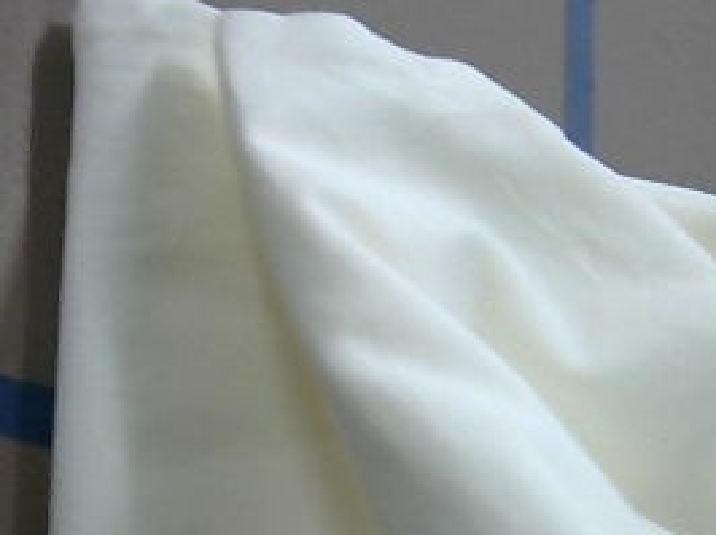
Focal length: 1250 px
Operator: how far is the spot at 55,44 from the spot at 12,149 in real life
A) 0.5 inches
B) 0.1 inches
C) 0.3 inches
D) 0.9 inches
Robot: D
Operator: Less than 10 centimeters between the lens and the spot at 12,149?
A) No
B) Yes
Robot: A
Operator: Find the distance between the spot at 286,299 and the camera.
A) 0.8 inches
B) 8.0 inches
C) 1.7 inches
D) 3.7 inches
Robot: B
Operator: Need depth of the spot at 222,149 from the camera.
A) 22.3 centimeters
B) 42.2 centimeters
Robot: A
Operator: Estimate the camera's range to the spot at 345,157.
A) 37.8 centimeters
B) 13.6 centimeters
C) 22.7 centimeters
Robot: C
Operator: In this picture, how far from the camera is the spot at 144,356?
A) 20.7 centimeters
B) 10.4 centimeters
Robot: A
